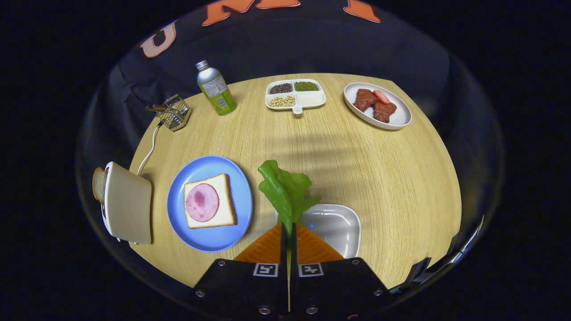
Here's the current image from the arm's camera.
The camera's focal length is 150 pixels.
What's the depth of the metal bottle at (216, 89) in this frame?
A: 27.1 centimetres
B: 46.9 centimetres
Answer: A
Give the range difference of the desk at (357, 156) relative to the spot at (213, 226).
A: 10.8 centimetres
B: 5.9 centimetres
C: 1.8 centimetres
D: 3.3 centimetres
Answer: B
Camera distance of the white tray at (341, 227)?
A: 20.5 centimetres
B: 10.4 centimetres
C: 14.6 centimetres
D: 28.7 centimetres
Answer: A
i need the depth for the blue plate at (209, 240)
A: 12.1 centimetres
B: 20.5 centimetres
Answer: B
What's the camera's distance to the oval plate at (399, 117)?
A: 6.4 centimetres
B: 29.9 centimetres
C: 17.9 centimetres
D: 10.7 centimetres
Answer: B
